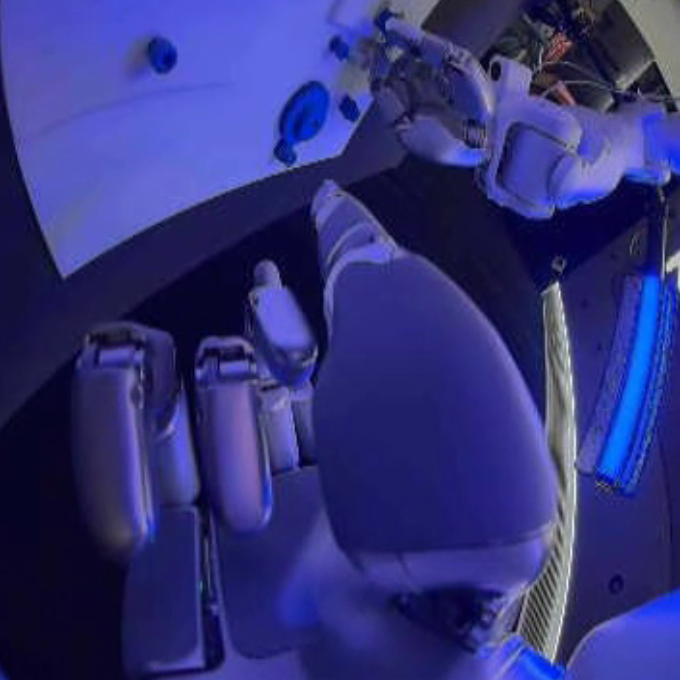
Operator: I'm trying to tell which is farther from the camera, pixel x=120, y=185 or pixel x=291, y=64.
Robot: Pixel x=291, y=64
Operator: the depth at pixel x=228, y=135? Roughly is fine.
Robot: 18 centimeters
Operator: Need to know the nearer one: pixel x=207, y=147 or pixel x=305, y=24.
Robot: Pixel x=305, y=24
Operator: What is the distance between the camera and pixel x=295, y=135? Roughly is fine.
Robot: 23 centimeters
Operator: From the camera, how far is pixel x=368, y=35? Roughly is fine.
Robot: 18 centimeters
